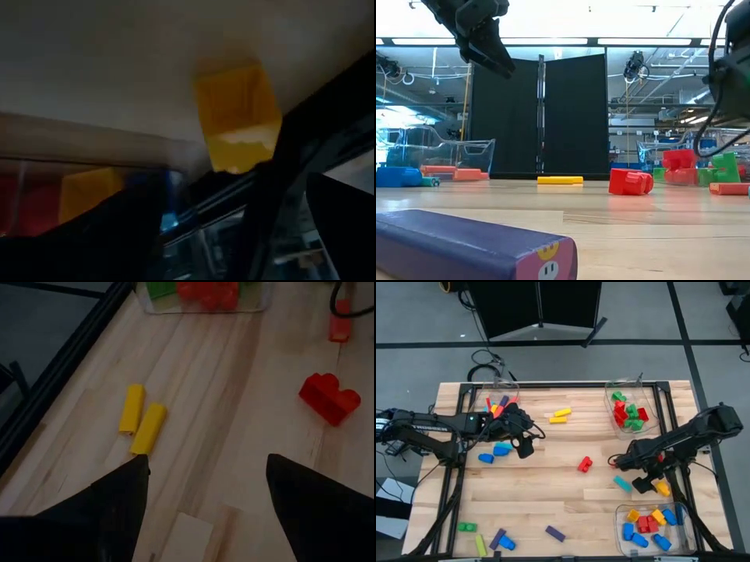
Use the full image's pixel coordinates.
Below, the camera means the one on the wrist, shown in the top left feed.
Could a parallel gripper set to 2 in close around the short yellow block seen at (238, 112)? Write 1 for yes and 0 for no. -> 1
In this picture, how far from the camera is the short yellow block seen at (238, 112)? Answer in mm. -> 106
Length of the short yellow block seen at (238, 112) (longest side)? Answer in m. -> 0.049
